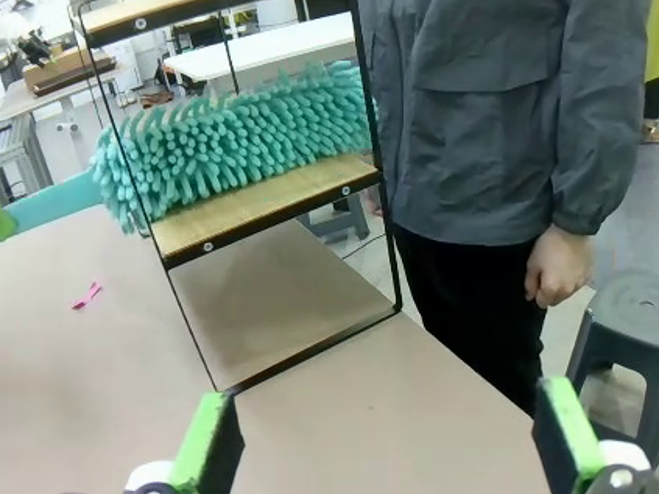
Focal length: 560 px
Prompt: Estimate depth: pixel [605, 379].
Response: It's 133.9 cm away.

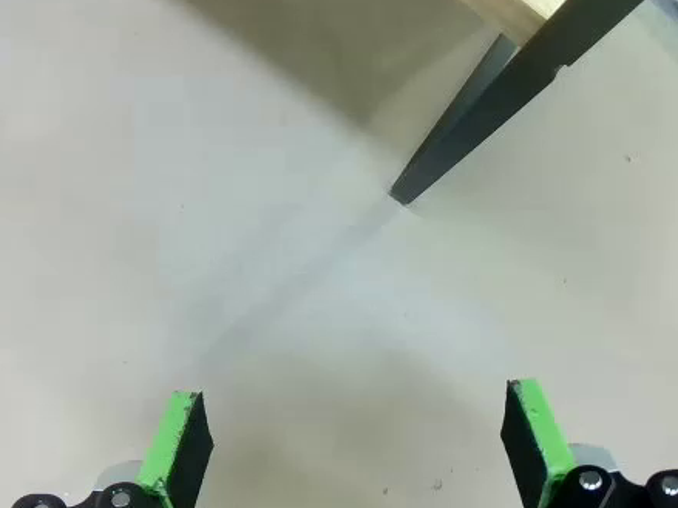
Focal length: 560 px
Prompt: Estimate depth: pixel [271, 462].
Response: It's 24.6 cm away.

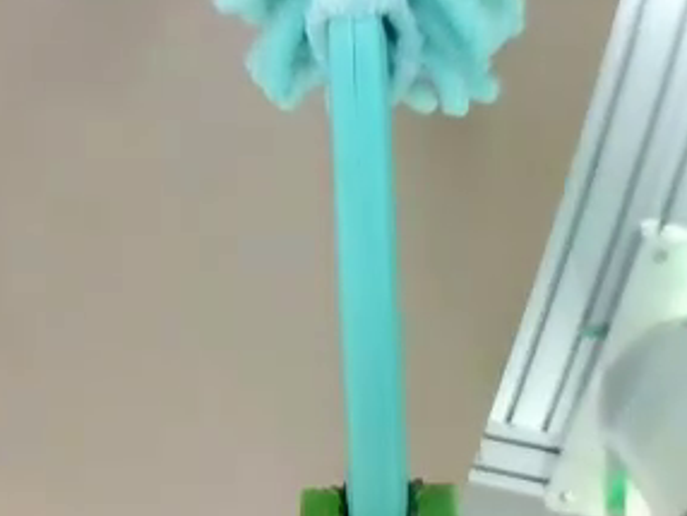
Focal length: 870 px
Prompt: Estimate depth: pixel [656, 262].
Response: It's 57.6 cm away.

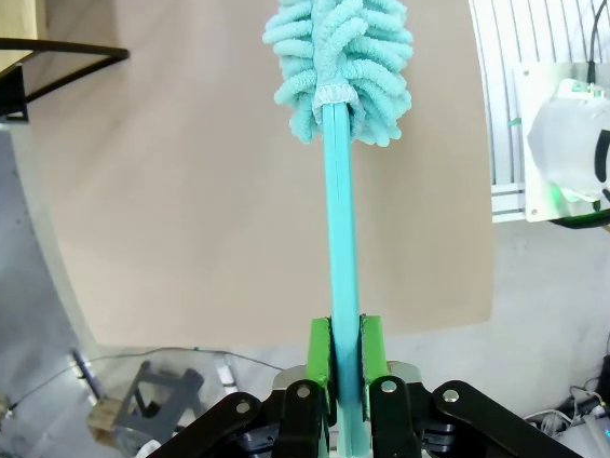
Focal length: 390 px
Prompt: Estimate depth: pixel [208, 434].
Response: It's 9.1 cm away.

